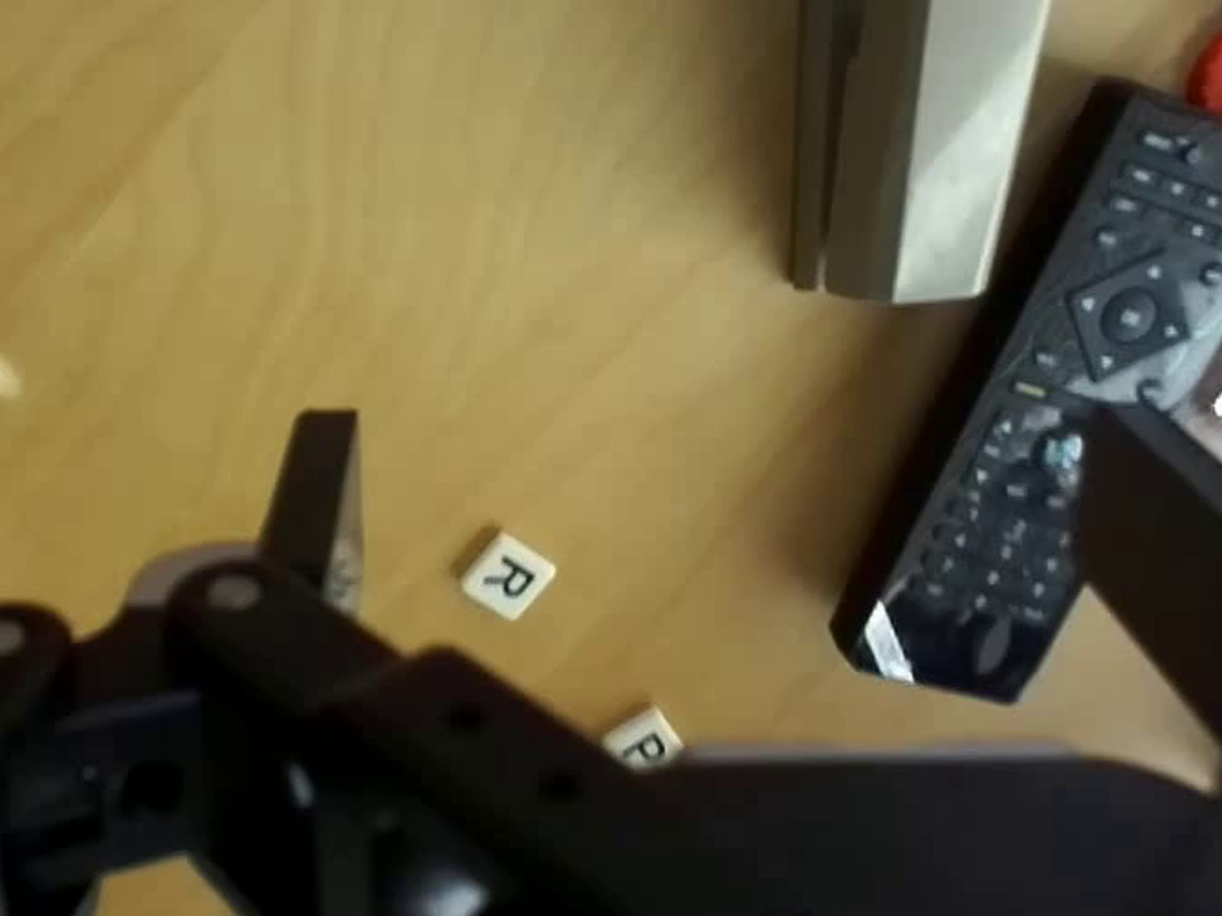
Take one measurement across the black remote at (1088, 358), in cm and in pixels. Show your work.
Actual size ≈ 15.9 cm
Edge pixels: (924, 685), (1210, 117)
Size in pixels = √((1210 − 924)² + (685 − 117)²) = 636 px
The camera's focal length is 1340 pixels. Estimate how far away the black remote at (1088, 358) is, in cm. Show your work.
Distance from the camera = focal length × actual size / size in pixels = 1340 × 15.9 / 636 = 33.5 cm
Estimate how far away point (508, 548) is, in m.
0.35
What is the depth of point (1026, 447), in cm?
33.3
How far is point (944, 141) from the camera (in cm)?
30.1
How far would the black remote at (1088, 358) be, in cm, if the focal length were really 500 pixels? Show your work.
Distance from the camera = focal length × actual size / size in pixels = 500 × 15.9 / 636 = 12.5 cm
